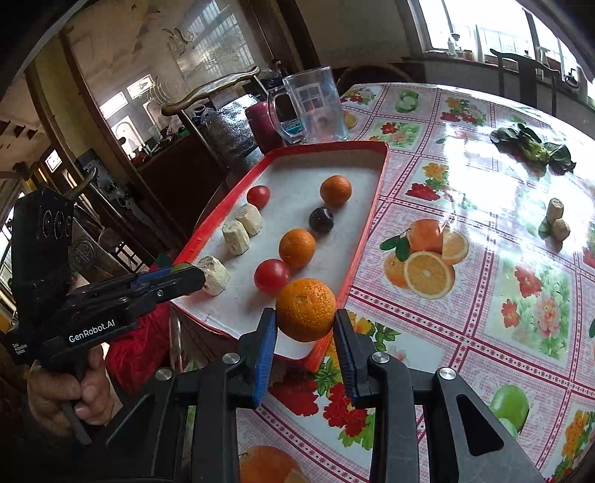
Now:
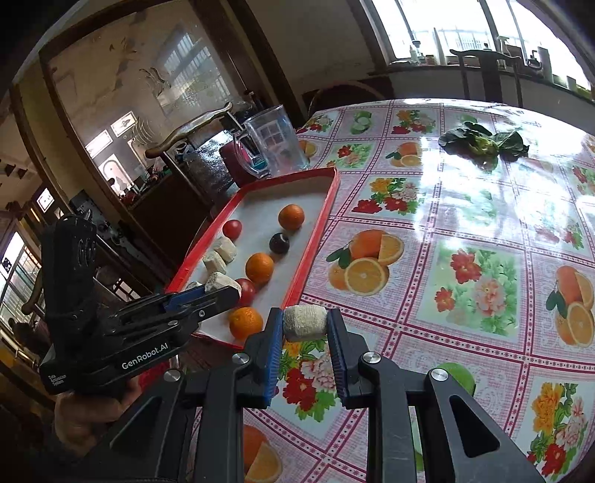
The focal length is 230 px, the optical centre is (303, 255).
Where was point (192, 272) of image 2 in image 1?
[206, 244]
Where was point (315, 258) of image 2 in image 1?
[367, 244]
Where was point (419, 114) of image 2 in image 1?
[469, 105]
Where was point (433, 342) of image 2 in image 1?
[498, 361]
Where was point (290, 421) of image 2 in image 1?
[332, 448]
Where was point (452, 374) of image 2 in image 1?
[511, 397]
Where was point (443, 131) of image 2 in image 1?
[494, 127]
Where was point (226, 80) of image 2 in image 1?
[252, 48]
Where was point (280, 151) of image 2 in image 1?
[318, 117]
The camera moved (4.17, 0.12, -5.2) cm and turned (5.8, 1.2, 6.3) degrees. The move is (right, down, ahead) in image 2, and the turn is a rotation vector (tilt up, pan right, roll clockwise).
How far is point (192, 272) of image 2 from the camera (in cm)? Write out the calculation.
Same point in image 1: (206, 244)
Lens distortion: too large to triangulate
Depth: about 33.4 cm
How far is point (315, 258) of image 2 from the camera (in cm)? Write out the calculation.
Same point in image 1: (367, 244)
Lens distortion: small
With the camera's turn undone = (367, 244) rotated by (-5.8, -1.2, -6.3) degrees = (361, 261)
Parallax in x = 361 - 315 = 46 px
Pixels from centre = 361 - 303 = 58 px
Depth = (focal length * move right - pixels from centre * move ahead) / parallax = (230 * 4.17 - 58 * (-5.2)) / 46 = (959.1 - (-301.6)) / 46 = 1260.7 / 46 = 27.4 cm
